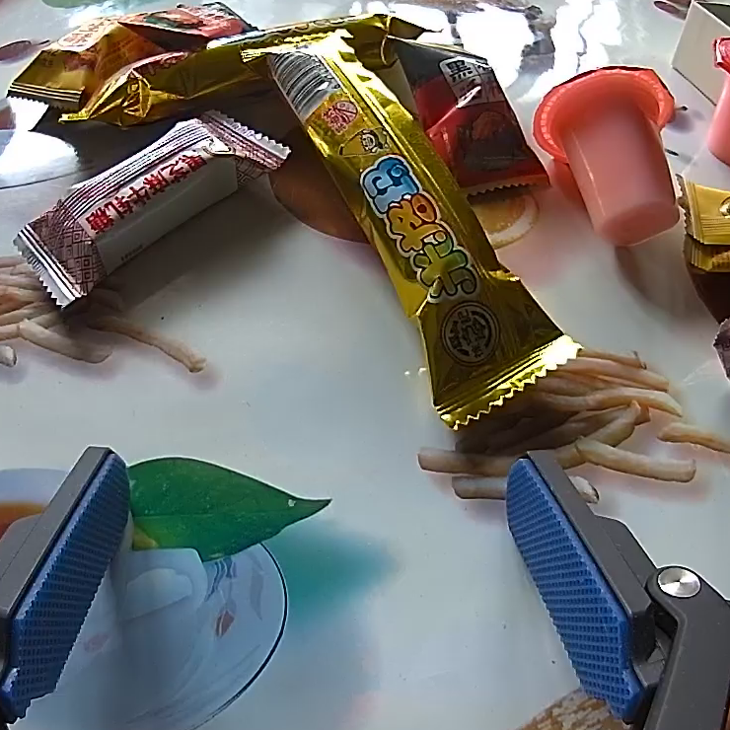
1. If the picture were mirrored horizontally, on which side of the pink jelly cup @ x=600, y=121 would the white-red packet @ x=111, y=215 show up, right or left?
right
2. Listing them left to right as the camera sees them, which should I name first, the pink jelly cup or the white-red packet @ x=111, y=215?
the white-red packet
